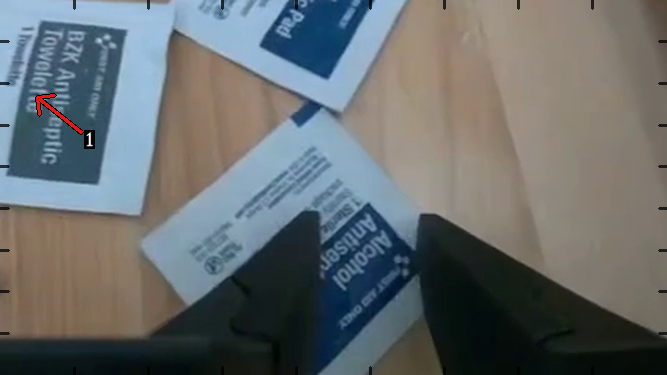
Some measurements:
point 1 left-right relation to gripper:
left
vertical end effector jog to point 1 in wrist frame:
26 mm up
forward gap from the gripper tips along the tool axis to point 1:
16 mm
